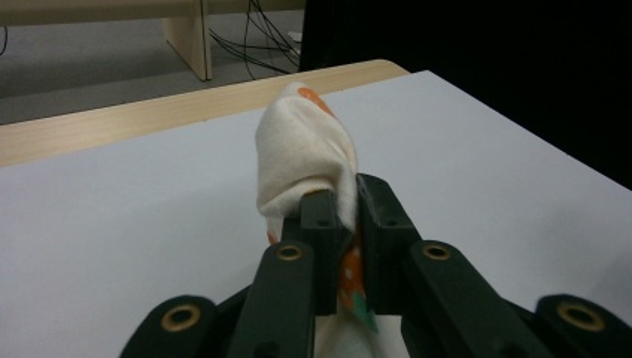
Query: How far does the spot at <127, 36> sit from the cloth at <306, 160> (inches)? Use a full sentence.
Result: Taking depth into account, the cloth at <306, 160> and the spot at <127, 36> are 93.0 inches apart.
Query: Estimate the distance between the camera and the spot at <158, 24>. Report lengths in inches. Use a full sentence.
Result: From the lens, the spot at <158, 24> is about 85.2 inches away.
Query: How far is the cloth at <306, 160> from me, looking through this camera (inches)? Use a full sentence.
Result: The distance between the camera and the cloth at <306, 160> comes out to 4.1 inches.
Query: what is the distance from camera to the spot at <127, 36> minus the distance to the spot at <117, 230>
Report lengths in inches. Use a full sentence.
Result: The depth gap between the spot at <117, 230> and the farther spot at <127, 36> is 67.6 inches.
Query: The spot at <435, 193> or the spot at <230, 82>, farther from camera? Use a full sentence.
Result: Comparing the spot at <230, 82> and the spot at <435, 193>, the more distant object is the spot at <230, 82>.
Query: Let me know the depth of the spot at <427, 246>. Report lengths in inches. Use a full sentence.
Result: The picture puts the spot at <427, 246> at a depth of 3.0 inches.
Query: Estimate depth: the spot at <422, 275>. Report lengths in inches. Use a full sentence.
Result: In this image, the depth of the spot at <422, 275> is roughly 2.6 inches.
